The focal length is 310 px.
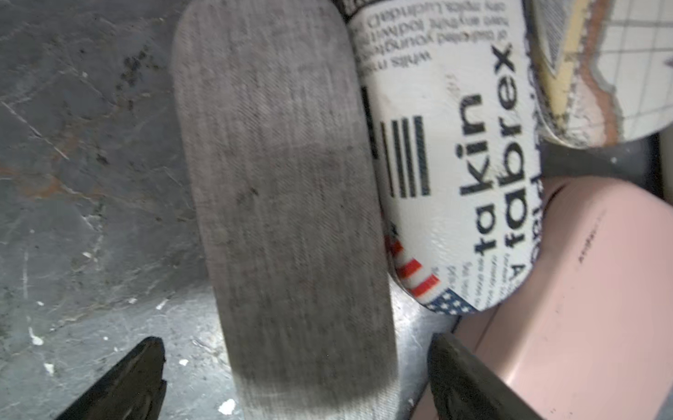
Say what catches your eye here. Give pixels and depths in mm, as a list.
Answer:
- pink case (597, 303): 127 mm
- grey case (277, 161): 91 mm
- map-print case (644, 42): 112 mm
- newspaper-print case (445, 137): 98 mm

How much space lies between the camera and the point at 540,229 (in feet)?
0.413

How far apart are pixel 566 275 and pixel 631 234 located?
0.027m

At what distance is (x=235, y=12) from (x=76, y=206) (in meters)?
0.096

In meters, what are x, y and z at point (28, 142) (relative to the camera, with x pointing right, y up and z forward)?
(-0.121, 0.024, 0.104)

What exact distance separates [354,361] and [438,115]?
0.078 meters

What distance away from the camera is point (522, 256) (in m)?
0.120

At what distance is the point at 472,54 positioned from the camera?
9.8 centimetres

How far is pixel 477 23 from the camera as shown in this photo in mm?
97

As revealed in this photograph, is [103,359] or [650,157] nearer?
[103,359]

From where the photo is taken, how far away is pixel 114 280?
0.392ft

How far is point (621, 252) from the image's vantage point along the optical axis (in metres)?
0.126

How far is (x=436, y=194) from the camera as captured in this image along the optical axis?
101mm

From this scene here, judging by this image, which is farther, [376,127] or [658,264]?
[658,264]

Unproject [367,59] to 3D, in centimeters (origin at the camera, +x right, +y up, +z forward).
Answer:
(0.9, 4.4, 9.5)

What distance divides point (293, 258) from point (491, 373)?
5.6 cm

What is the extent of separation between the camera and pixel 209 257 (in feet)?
0.312
